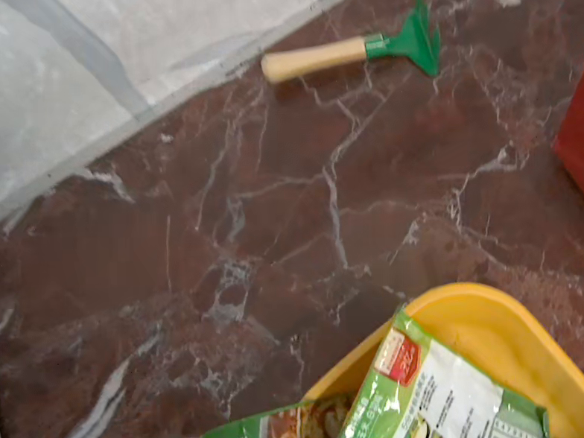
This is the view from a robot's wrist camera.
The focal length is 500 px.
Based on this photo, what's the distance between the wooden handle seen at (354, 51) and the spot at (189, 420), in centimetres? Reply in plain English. Taking depth into account, the wooden handle seen at (354, 51) and the spot at (189, 420) are 28.9 cm apart.
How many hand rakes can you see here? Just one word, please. One
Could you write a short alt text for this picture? A small green rake with a wooden handle lies on a dark reddish-brown marbled surface near a yellow container of food packets.
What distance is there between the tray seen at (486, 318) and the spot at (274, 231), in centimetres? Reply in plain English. In the real scene, the tray seen at (486, 318) and the spot at (274, 231) are separated by 17.7 cm, point to point.
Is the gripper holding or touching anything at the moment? No gripper is visible
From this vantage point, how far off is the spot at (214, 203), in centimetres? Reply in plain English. The estimated depth of the spot at (214, 203) from the camera is 42.7 cm.
